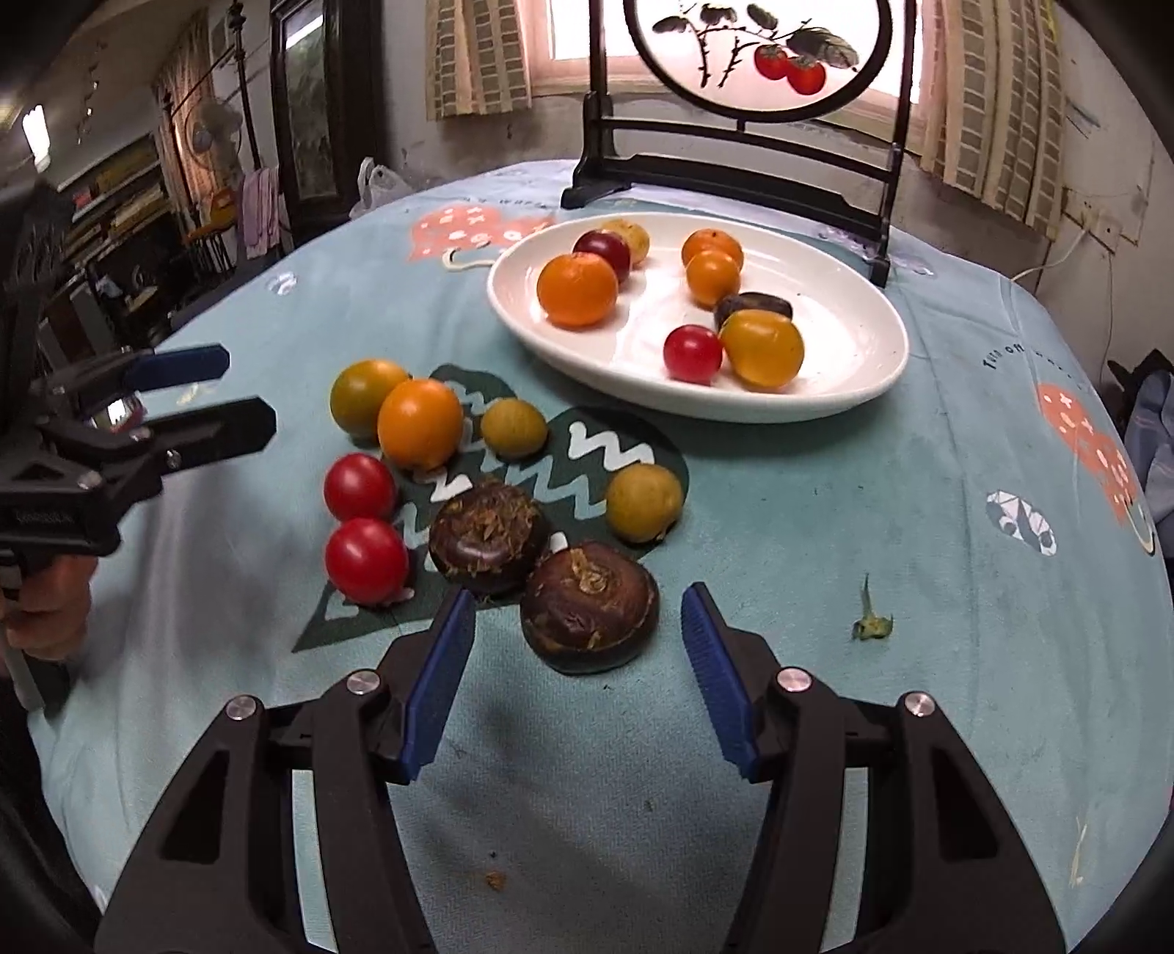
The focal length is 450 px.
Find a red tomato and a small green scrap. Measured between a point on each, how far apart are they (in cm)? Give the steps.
Red tomato: pixel (693, 354), depth ≈ 19.4 cm
Small green scrap: pixel (871, 623), depth ≈ 12.9 cm
Difference in the image plane ≈ 11.9 cm
Depth difference = 19.4 - 12.9 = 6.5 cm
Total distance = sqrt(difference in the image plane^2 + depth difference^2) = sqrt(11.9^2 + 6.5^2) = 13.6 cm
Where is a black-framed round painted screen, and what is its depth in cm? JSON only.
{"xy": [742, 109], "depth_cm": 33.1}
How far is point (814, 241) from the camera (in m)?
0.388
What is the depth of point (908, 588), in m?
0.137
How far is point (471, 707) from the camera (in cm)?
12.4
